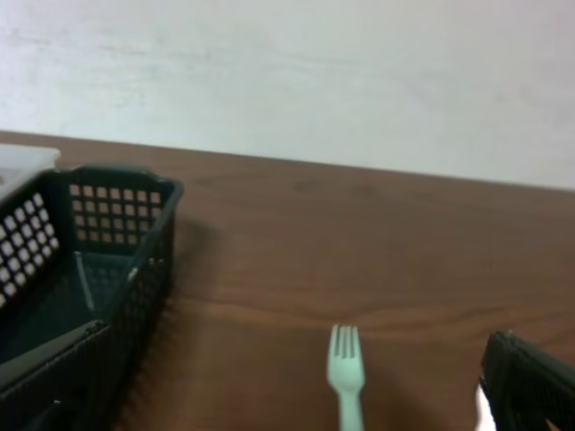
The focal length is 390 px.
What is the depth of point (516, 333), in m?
0.339
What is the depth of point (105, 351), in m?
0.094
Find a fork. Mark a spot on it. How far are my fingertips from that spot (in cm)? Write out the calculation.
Where the fingertips would meet: pixel (296, 357), depth ≈ 9.5 cm
Fork: pixel (345, 358), depth ≈ 29.6 cm
Forward = object depth - fingertip depth = 29.6 - 9.5 = 20.1 cm
Right of the fingertips ≈ 3.6 cm
Down from the fingertips ≈ 7.5 cm
Total distance = √(forward² + right² + down²) = √(20.1² + 3.6² + 7.5²) = 21.8 cm
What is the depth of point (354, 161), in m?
0.610
